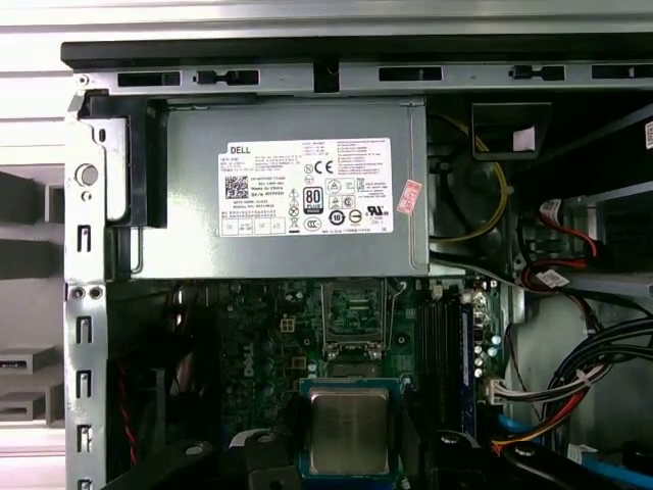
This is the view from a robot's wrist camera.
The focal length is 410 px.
[request] Check: the white label near (296, 189) nearer than 80mm to camera? (yes/no)
[reply] no
[request] How much distance lies between the green motherboard near (261, 338) and the rectangular metal-framed socket near (355, 307), point to point? Give it in mm.
[reply] 78
[request] distance from the point at (275, 283) to the cpu near (348, 430)? Give it in mm.
[reply] 183
[request] If I drew a straight line from the white label near (296, 189) to the point at (484, 74), how long would it be? Give it in mm.
[reply] 95
[request] Find the distance between the point at (362, 215) and the point at (547, 424). Give it in mm.
[reply] 210
[request] Is it the case that the cpu near (348, 430) lies farther from the camera than the green motherboard near (261, 338)? (yes/no)
[reply] no
[request] the depth at the rectangular metal-framed socket near (355, 307)? Give it in mm.
[reply] 322
[request] From the camera's point of view, is the point at (183, 216) more than 400mm away? (yes/no)
[reply] no
